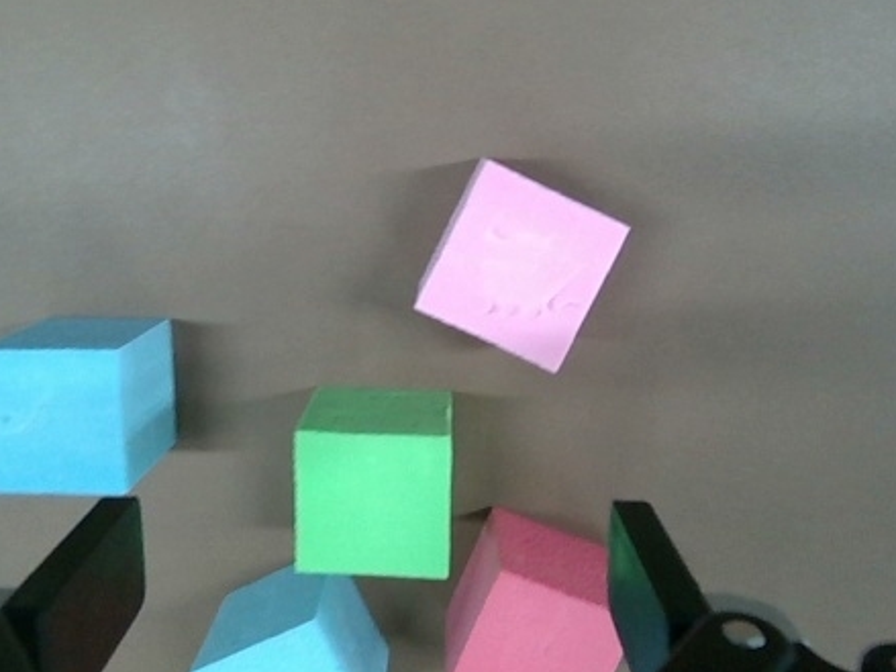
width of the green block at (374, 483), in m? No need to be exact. The real width of the green block at (374, 483) is roughly 0.06 m.
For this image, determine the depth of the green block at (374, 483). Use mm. Relative to the camera, the green block at (374, 483) sits at a depth of 312 mm.
